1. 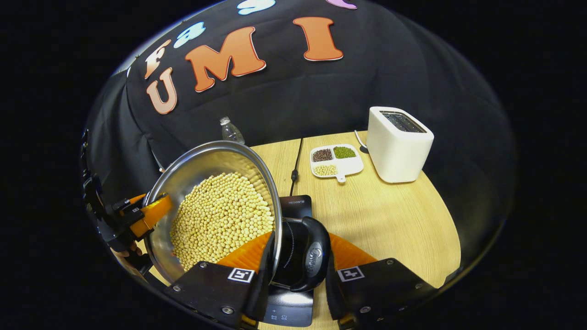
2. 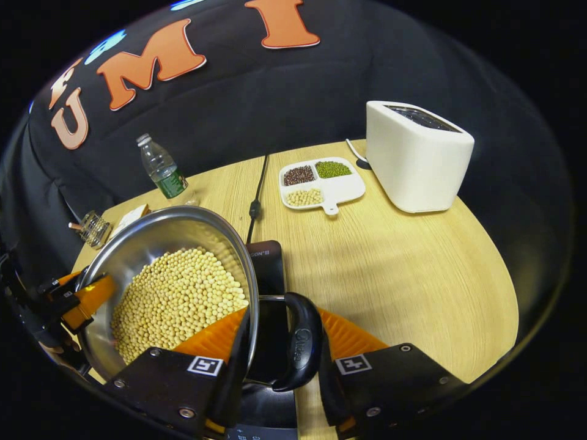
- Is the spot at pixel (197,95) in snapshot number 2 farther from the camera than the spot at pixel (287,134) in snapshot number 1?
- No.
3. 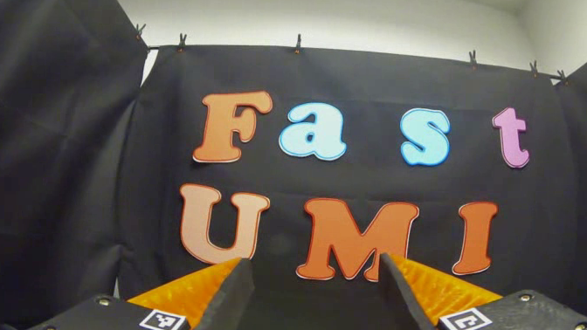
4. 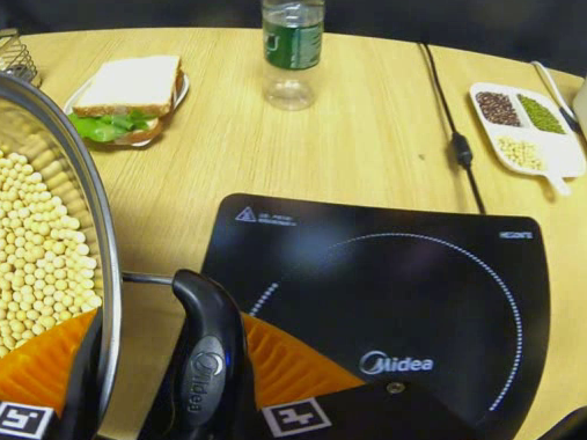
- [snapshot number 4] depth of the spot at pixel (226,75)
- 44.5 centimeters.
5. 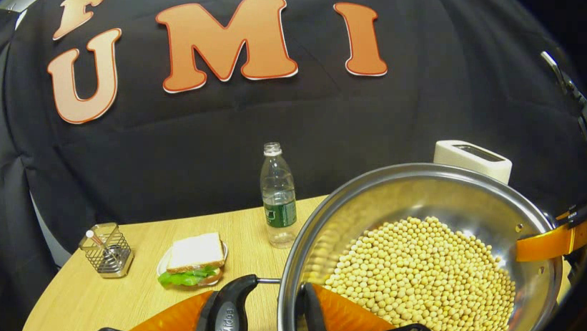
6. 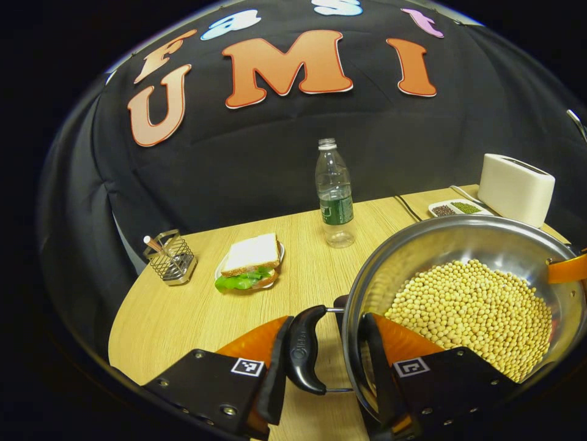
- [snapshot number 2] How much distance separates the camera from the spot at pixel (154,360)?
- 4.9 centimeters.
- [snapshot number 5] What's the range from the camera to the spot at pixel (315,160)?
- 58.5 centimeters.
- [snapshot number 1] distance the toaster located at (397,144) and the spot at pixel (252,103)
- 56.9 centimeters.
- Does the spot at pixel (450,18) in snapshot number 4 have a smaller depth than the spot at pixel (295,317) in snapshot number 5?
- No.
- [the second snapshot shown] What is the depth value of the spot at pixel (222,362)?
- 6.0 centimeters.
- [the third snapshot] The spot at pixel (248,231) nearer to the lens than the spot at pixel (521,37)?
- Yes.
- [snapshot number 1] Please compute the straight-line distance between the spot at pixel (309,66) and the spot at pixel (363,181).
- 50.7 centimeters.
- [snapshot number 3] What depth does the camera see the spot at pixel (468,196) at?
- 71.7 centimeters.
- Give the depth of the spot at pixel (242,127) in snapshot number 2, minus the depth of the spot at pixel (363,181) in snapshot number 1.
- 13.4 centimeters.
